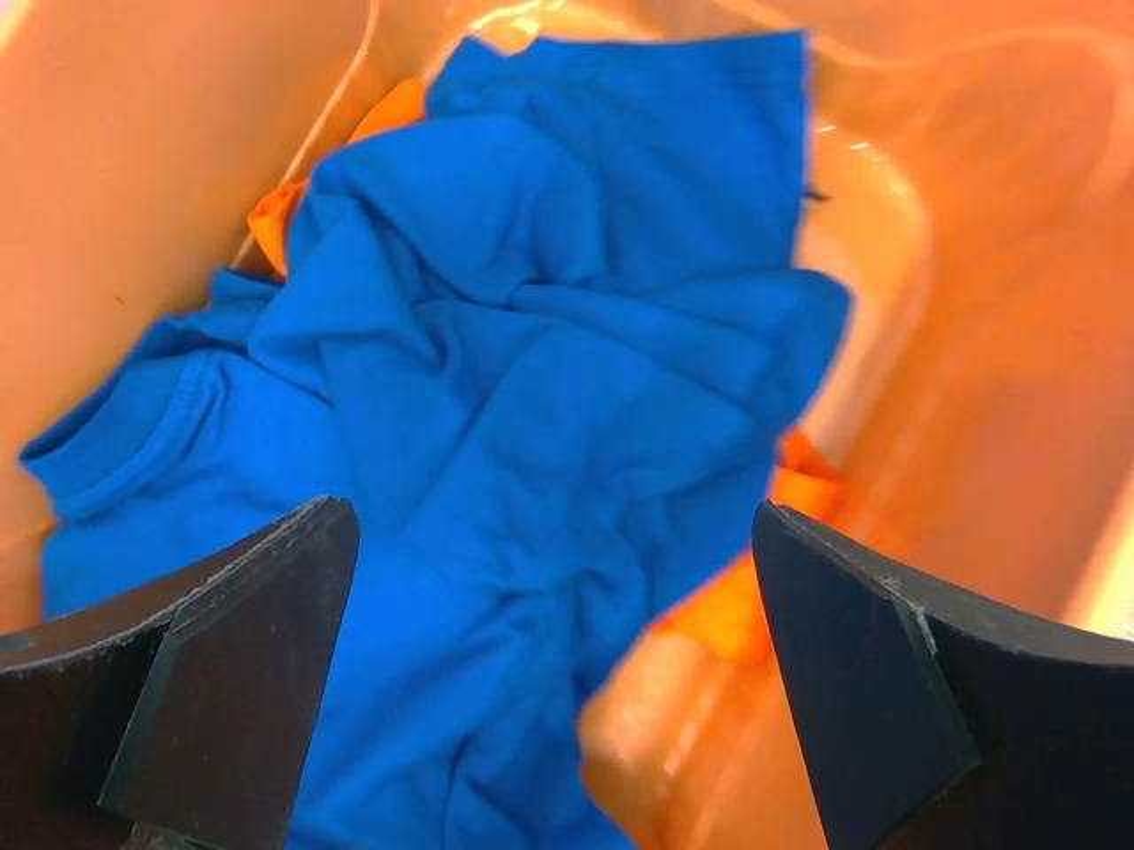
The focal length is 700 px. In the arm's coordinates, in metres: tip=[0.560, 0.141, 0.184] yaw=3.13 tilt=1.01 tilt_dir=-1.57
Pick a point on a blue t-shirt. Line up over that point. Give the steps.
Blue t-shirt: at (532, 355)
Where the gripper would land: (562, 516)
Error right in the image ≈ -0.010 m
Error up in the image ≈ 0.054 m
Image right, in the arm's axes = (cos(yaw), sin(yaw)) = (cos(3.13), sin(3.13)) = (-1.000, 0.012)
Image up, in the arm's axes = (-sin(yaw), cos(yaw)) = (-0.012, -1.000)
Move = error right * image right + error up * image up = -0.010 * (-1.000, 0.012) + 0.054 * (-0.012, -1.000) = (0.009, -0.054) m
New position = tip + move = (0.560, 0.141) + (0.009, -0.054) = (0.569, 0.087) m
Length of the move = sqrt(0.009^2 + (-0.054)^2) = 0.055 m
Lined up already (within 0.02 m)? 0.055 >= 0.02, so no
